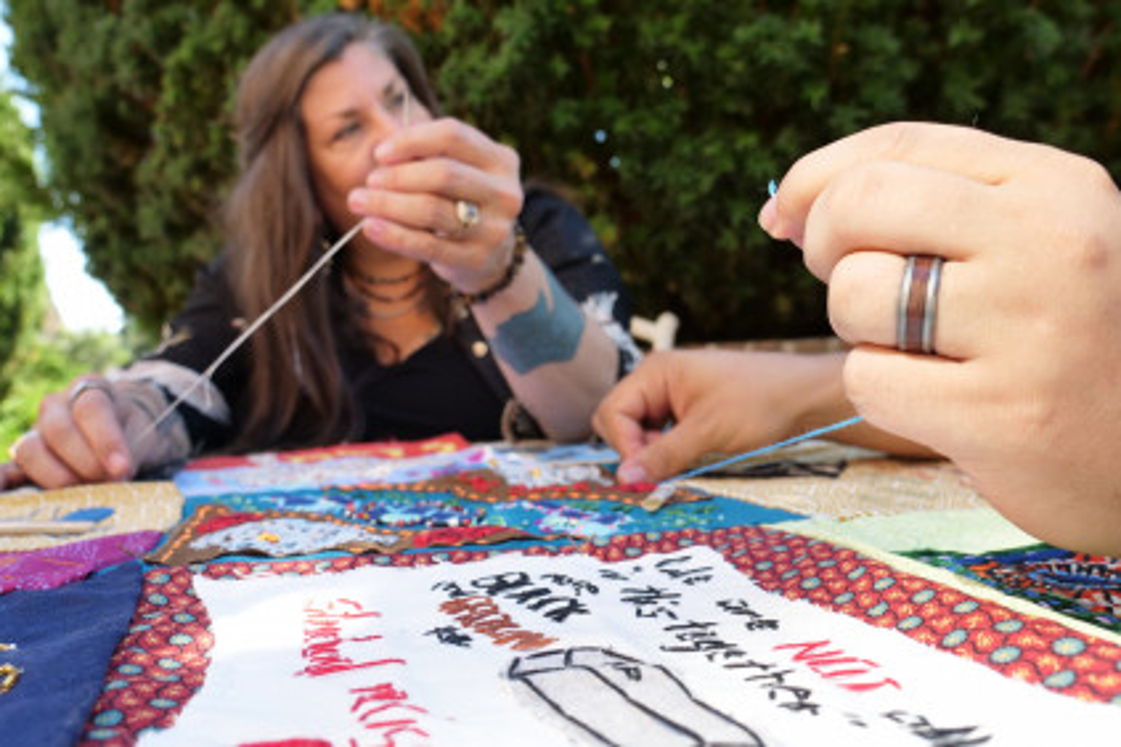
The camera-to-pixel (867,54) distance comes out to 1.50 meters.
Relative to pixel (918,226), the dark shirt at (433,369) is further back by 0.79 meters.
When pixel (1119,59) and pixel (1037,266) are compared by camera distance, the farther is pixel (1119,59).
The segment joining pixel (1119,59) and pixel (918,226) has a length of 1.29 meters.
